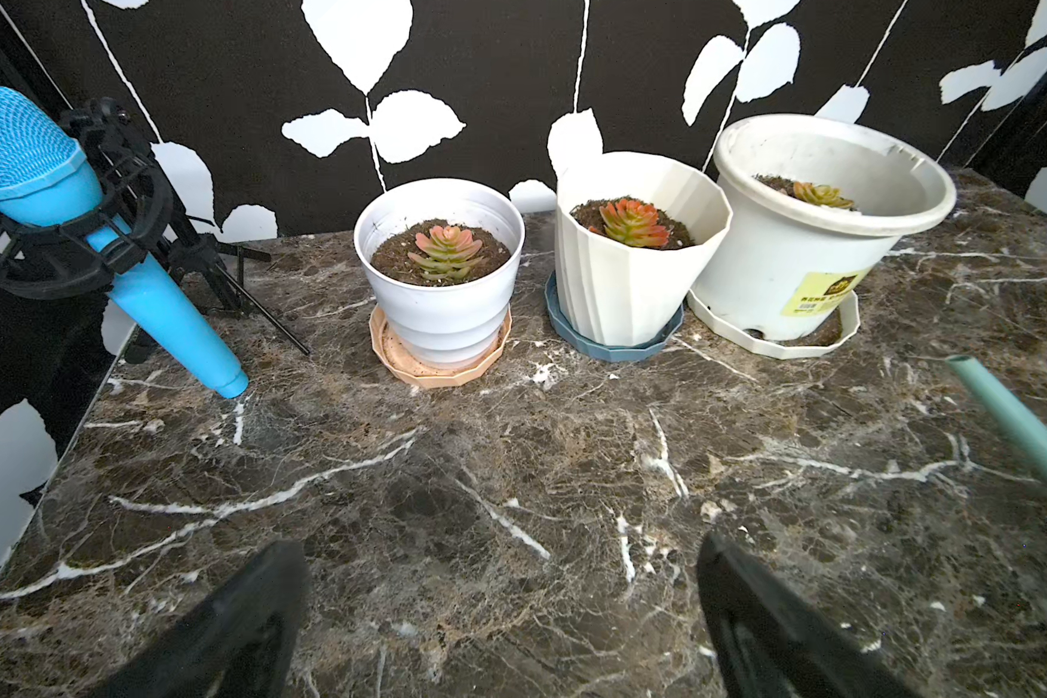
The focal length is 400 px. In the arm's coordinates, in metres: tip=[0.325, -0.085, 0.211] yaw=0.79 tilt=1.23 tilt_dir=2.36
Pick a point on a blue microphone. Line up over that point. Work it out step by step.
Blue microphone: at (22, 166)
Going straight down, the gripper lands at: (502, 665)
Gap right in the image ≈ -0.230 m
Gap up in the image ≈ 0.157 m
Image right, in the arm's axes = (cos(yaw), sin(yaw)) = (cos(0.79), sin(0.79)) = (0.704, 0.710)
Image up, in the arm's axes = (-sin(yaw), cos(yaw)) = (-0.710, 0.704)
Move = gap right × image right + gap up × image up = -0.230 × (0.704, 0.710) + 0.157 × (-0.710, 0.704) = (-0.273, -0.053) m
Target = tip + move = (0.325, -0.085) + (-0.273, -0.053) = (0.052, -0.138) m
Length of the move = √((-0.273)² + (-0.053)²) = 0.278 m
Lined up to begin with (within 0.02 m)? 0.278 ≥ 0.02, so no
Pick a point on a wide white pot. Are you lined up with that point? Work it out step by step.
Wide white pot: at (444, 320)
Going straight down, the gripper lands at: (502, 665)
Gap right in the image ≈ -0.042 m
Gap up in the image ≈ 0.178 m
Image right, in the arm's axes = (cos(yaw), sin(yaw)) = (cos(0.79), sin(0.79)) = (0.704, 0.710)
Image up, in the arm's axes = (-sin(yaw), cos(yaw)) = (-0.710, 0.704)
Move = gap right × image right + gap up × image up = -0.042 × (0.704, 0.710) + 0.178 × (-0.710, 0.704) = (-0.156, 0.095) m
Target = tip + move = (0.325, -0.085) + (-0.156, 0.095) = (0.169, 0.010) m
Length of the move = √((-0.156)² + 0.095²) = 0.183 m
Lined up (within 0.02 m)? 0.183 ≥ 0.02, so no
